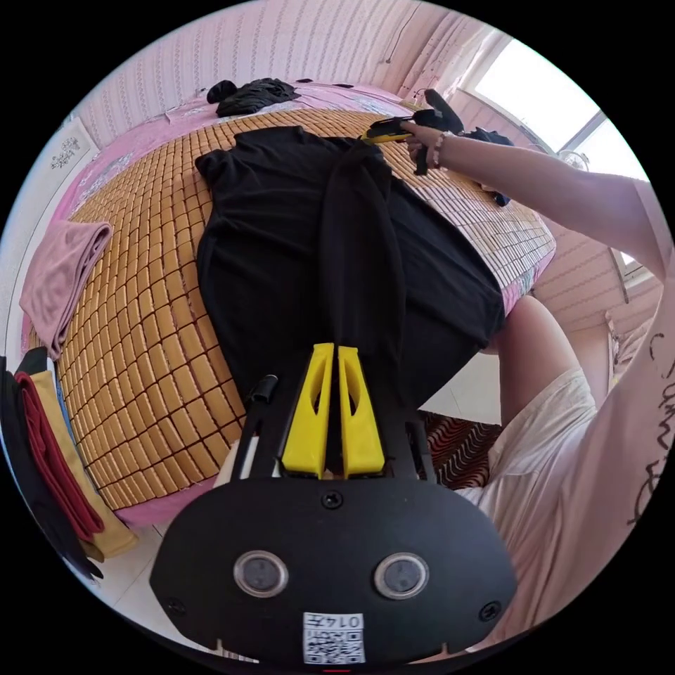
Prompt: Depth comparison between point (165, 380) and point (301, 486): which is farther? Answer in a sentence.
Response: Point (165, 380) sits farther back.

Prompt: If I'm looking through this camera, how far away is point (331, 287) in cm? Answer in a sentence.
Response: It's roughly 24.0cm from the lens.

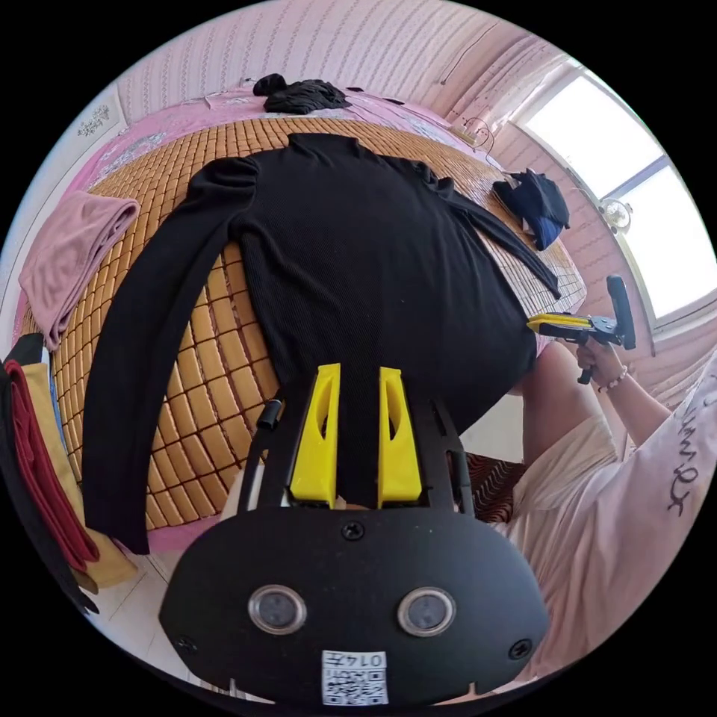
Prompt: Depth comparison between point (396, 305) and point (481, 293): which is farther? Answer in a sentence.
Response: Point (481, 293) sits farther back.

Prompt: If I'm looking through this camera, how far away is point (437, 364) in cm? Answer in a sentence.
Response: It's roughly 27.2cm from the lens.

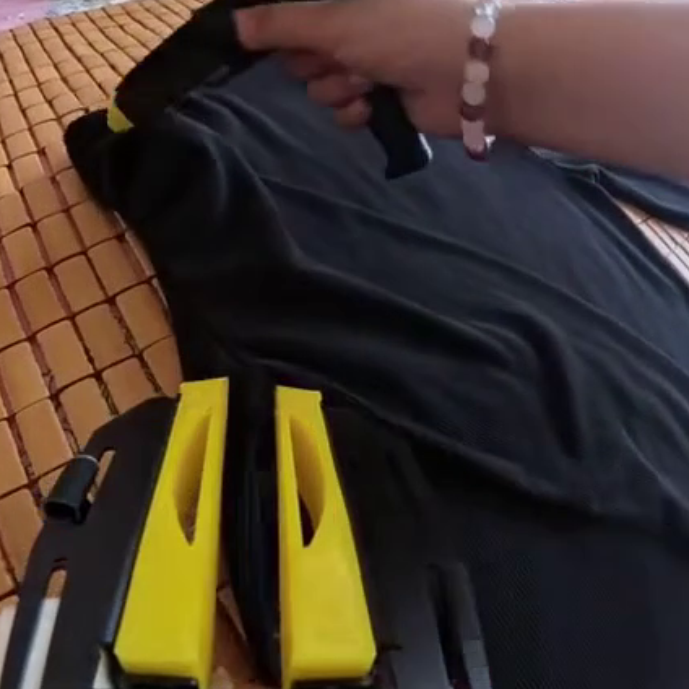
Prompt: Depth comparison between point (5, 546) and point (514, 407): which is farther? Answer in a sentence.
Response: Point (514, 407) sits farther back.

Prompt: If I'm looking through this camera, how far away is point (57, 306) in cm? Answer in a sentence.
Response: It's roughly 23.8cm from the lens.

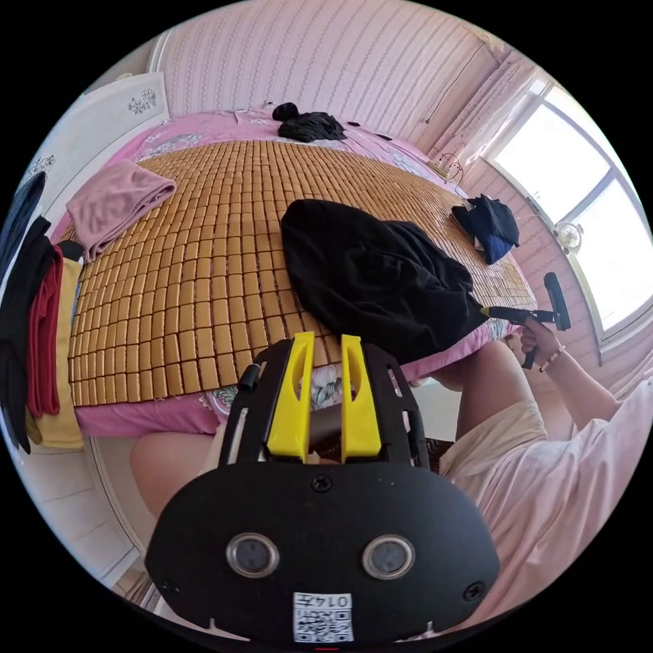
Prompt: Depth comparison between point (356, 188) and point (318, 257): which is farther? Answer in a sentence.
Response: Point (356, 188) sits farther back.

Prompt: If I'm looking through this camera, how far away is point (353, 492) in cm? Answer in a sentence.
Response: It's roughly 4.3cm from the lens.

